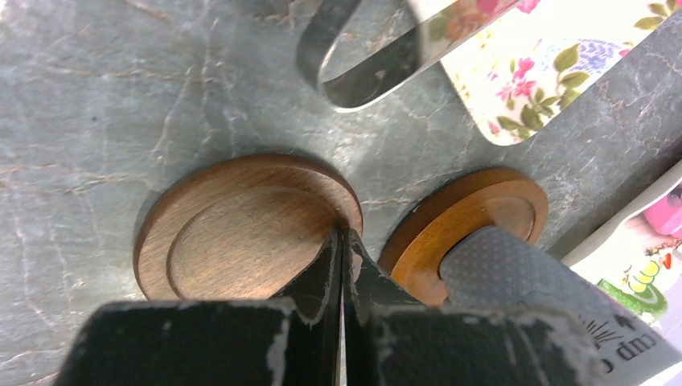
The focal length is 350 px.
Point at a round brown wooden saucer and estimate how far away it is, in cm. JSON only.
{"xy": [237, 225], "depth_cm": 12.8}
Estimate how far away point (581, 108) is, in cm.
17.7
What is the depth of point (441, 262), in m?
0.19
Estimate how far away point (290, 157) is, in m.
0.12
